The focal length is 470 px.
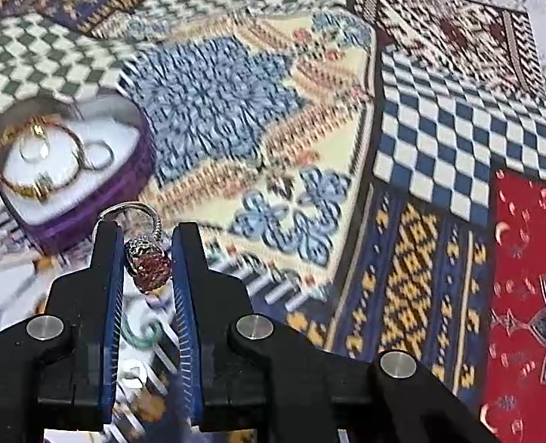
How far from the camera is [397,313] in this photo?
21.7cm

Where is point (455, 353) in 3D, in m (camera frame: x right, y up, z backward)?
(0.093, -0.068, -0.215)

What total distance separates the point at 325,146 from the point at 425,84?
117 mm

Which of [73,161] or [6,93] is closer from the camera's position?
[73,161]

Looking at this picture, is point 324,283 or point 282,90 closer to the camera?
point 324,283

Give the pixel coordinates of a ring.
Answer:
(147, 264)

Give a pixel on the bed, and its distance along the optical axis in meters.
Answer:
(442, 108), 0.289 meters

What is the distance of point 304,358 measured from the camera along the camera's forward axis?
0.265ft

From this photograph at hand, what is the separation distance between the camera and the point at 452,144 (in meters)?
0.28

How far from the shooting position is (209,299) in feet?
0.31

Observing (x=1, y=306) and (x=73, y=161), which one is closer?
(x=1, y=306)

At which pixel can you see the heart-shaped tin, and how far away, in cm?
[72, 168], 24.7 cm

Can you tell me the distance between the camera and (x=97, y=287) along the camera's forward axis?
0.09 meters

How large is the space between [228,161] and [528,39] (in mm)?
412

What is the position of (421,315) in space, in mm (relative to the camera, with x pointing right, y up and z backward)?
(74, -48, -220)

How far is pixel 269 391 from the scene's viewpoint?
7.5cm

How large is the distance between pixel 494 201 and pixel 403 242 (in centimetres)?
7.7

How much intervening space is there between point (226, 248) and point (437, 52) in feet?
0.87

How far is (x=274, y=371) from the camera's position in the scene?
0.253 feet

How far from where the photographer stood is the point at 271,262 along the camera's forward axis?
21.9cm
